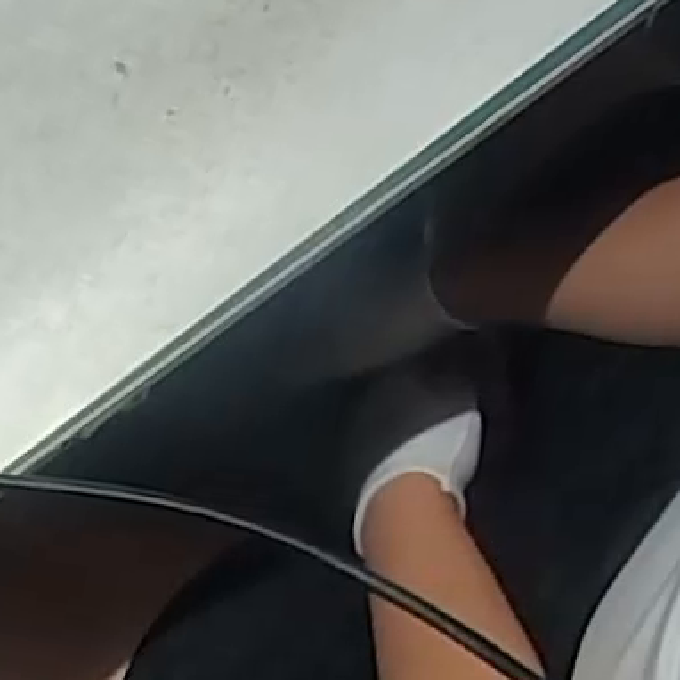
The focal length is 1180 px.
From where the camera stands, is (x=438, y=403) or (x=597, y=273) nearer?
(x=597, y=273)

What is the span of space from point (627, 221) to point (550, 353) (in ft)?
0.26

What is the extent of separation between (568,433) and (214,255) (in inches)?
9.92

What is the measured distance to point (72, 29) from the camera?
1.482 feet

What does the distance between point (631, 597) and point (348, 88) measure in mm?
237

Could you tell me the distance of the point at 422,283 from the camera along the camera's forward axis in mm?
645

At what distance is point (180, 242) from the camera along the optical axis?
438 millimetres

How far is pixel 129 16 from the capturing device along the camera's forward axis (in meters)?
0.45

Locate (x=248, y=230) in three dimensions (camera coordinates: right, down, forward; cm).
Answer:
(-3.4, -4.1, 44.2)

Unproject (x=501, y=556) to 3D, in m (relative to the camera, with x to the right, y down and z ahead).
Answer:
(0.081, 0.110, 0.603)

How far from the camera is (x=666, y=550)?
490mm

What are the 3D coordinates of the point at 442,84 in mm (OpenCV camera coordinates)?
(39, -98, 462)

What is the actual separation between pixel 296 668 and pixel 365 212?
0.26 m

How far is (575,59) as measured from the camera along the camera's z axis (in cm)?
47.0

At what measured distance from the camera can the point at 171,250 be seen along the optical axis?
0.44 m

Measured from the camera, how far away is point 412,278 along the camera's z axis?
2.099 ft

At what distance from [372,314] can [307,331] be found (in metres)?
0.04

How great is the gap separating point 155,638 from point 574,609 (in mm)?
210

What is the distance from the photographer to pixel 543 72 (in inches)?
18.20
